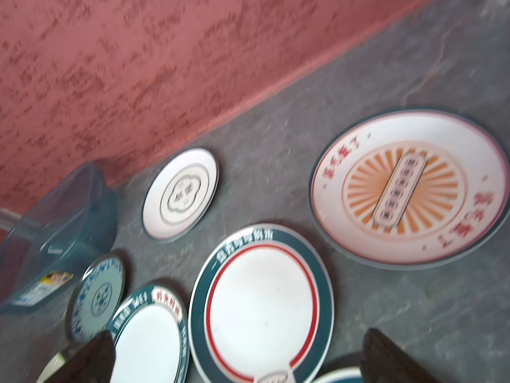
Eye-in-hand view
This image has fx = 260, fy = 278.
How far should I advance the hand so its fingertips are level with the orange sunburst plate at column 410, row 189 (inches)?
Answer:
Estimated 7.1in.
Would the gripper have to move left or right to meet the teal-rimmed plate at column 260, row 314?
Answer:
Right, judging by the image.
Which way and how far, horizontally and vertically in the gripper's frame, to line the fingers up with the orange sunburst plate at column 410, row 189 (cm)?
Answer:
It's 18.8cm right and 2.3cm down in the gripper's frame.
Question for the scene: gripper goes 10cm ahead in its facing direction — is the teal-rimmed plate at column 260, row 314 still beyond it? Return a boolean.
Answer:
true
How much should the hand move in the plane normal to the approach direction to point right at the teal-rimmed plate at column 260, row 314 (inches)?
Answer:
To center the teal-rimmed plate at column 260, row 314 on the tool axis, the gripper moves 1.3in right and 6.1in down.
